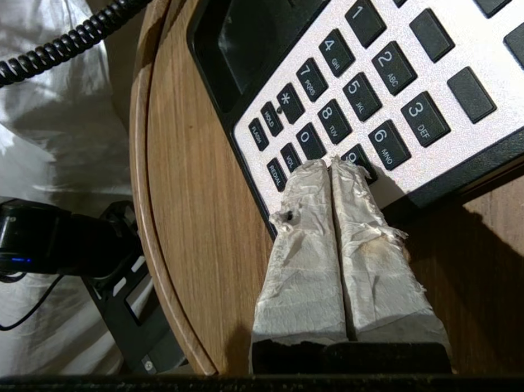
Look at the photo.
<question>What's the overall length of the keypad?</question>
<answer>Roughly 1.6 cm.</answer>
